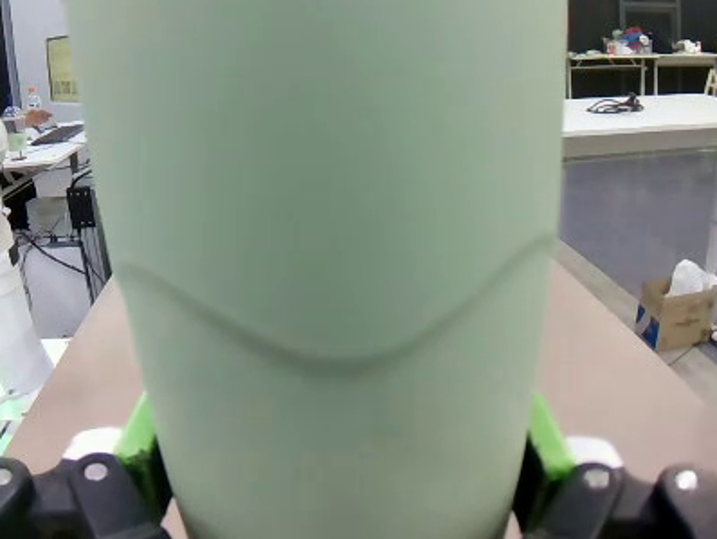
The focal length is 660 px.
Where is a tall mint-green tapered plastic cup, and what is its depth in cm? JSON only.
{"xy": [323, 100], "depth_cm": 6.4}
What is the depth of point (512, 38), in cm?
6.7
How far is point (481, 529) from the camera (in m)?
0.09
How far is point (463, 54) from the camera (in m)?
0.06
